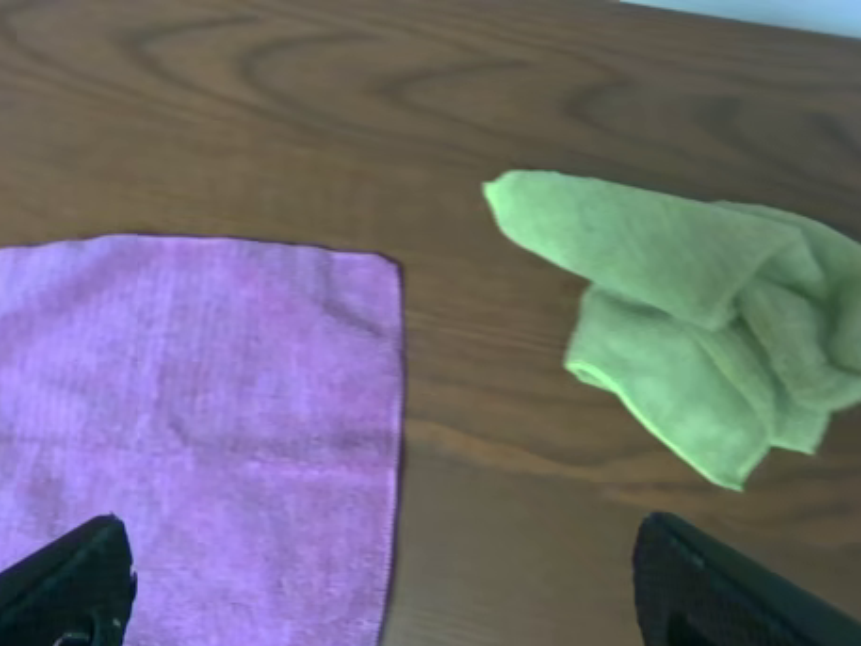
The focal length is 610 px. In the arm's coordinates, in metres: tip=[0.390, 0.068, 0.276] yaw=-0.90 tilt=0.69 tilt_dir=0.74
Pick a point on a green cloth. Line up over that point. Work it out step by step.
Green cloth: pixel (752, 326)
Where the gripper would land: (400, 516)
Offset right in the picture ~ 0.203 m
Offset up in the picture ~ 0.108 m
Picture right, in the arm's axes = (cos(yaw), sin(yaw)) = (cos(-0.90), sin(-0.90)) = (0.622, -0.783)
Picture up, in the arm's axes = (-sin(yaw), cos(yaw)) = (0.783, 0.622)
Move = offset right * picture right + offset up * picture up = 0.203 * (0.622, -0.783) + 0.108 * (0.783, 0.622) = (0.211, -0.092) m
New position = tip + move = (0.390, 0.068) + (0.211, -0.092) = (0.601, -0.024) m
Length of the move = sqrt(0.211**2 + (-0.092)**2) = 0.230 m
Lined up before moving (within 0.02 m)? 0.230 >= 0.02, so no
